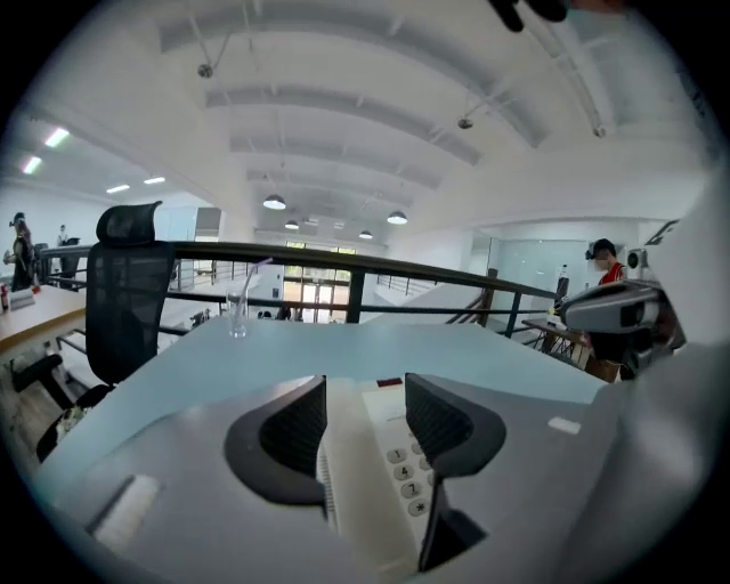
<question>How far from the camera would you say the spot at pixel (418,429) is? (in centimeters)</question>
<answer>~7.6cm</answer>
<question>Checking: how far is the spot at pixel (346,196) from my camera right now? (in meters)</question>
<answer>~5.570m</answer>
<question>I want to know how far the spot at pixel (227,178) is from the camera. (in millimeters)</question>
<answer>~3421mm</answer>
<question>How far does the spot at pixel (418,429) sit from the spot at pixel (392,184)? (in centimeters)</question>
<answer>~569.6cm</answer>
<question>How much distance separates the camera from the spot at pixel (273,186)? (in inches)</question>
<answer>~193.0in</answer>
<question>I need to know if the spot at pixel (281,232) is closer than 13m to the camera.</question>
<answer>yes</answer>
